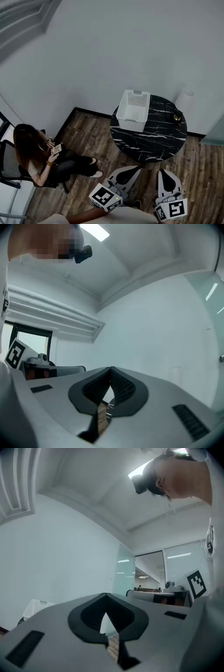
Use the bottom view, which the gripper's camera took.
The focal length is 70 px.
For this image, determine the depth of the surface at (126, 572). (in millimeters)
1727 mm.
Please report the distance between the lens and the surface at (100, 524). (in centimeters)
164.2 cm.
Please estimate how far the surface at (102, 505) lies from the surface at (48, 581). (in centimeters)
233.1 cm.
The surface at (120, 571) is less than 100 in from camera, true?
Yes.
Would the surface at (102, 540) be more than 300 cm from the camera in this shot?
No.
